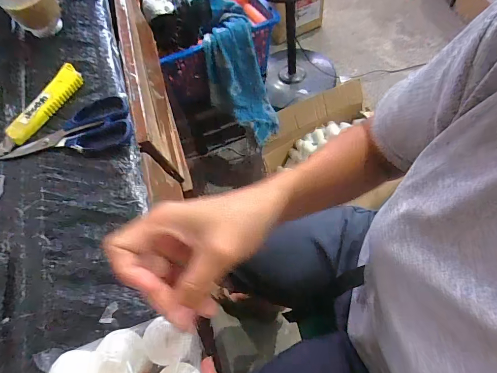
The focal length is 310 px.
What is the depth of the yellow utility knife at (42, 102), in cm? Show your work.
Edges: (77, 70), (12, 143)
Real size parallel to the image plane: about 12.9 cm
Size in pixels = sqrt((77 - 12)^2 + (143 - 70)^2) = 98 px
Depth = focal length * real size / size in pixels = 310 * 12.9 / 98 = 40.8 cm
